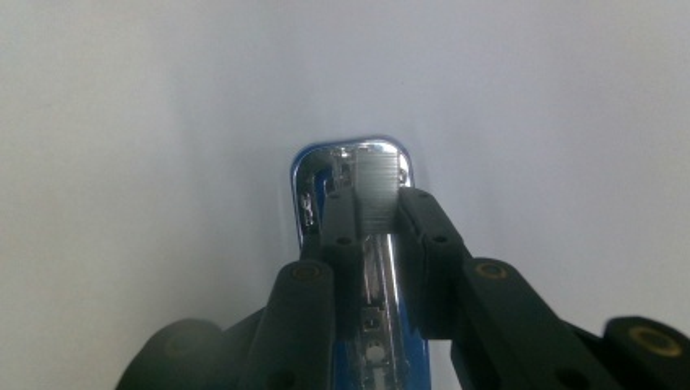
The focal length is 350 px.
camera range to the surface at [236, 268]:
17.3 centimetres
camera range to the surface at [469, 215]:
17.0 centimetres
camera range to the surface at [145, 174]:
17.3 centimetres
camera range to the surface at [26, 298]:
17.5 centimetres
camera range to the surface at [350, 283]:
7.5 centimetres
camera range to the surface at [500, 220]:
17.0 centimetres
